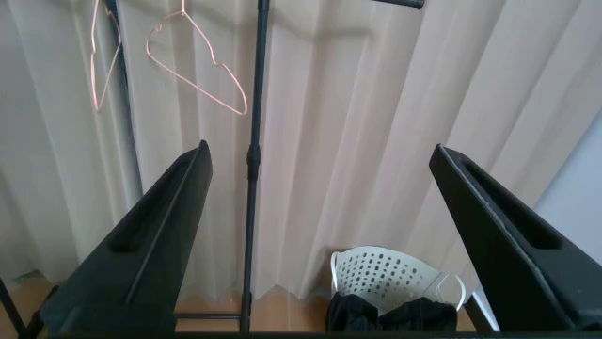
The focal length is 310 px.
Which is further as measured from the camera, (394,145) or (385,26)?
(394,145)

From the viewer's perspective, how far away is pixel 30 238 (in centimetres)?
108.1

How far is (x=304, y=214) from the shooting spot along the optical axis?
43.94 inches

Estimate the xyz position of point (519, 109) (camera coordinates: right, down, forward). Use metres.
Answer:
(0.650, -0.176, 0.892)

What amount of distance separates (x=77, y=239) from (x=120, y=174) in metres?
0.34

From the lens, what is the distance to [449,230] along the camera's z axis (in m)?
1.16

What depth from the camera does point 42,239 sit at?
1.09 metres

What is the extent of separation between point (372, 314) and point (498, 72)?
799mm

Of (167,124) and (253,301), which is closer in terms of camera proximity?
(167,124)

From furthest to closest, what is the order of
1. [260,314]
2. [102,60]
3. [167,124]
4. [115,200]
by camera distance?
[260,314] > [115,200] > [167,124] > [102,60]

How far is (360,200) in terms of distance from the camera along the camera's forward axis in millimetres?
1086

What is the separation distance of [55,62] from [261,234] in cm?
77.3

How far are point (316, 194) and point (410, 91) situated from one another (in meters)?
0.44

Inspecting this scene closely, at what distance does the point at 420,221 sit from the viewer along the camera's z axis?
1135mm

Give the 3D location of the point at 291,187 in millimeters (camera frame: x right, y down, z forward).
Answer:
(-25, 64, 1097)

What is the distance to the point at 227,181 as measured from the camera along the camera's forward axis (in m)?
1.03

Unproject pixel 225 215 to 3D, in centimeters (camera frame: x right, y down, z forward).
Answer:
(-26.0, 16.2, 109.8)

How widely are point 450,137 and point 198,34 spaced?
2.510 feet

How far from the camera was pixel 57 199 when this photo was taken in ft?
3.40

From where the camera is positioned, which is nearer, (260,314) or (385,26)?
(385,26)

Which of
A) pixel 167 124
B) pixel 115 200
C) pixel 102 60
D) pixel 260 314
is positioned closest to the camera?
pixel 102 60

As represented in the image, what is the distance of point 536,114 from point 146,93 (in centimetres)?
112.0

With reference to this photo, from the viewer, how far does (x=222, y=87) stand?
84.5 centimetres
